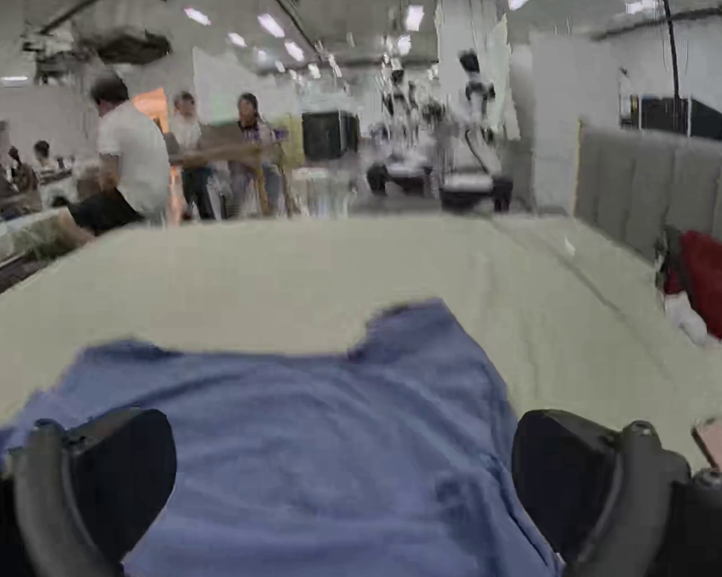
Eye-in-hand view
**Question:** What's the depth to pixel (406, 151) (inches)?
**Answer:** 143

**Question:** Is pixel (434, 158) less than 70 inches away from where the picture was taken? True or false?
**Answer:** false

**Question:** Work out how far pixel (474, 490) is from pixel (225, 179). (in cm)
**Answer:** 287

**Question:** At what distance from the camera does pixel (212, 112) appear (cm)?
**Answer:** 595

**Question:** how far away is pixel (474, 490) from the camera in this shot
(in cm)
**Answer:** 26

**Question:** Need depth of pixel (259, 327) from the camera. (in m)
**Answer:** 0.53

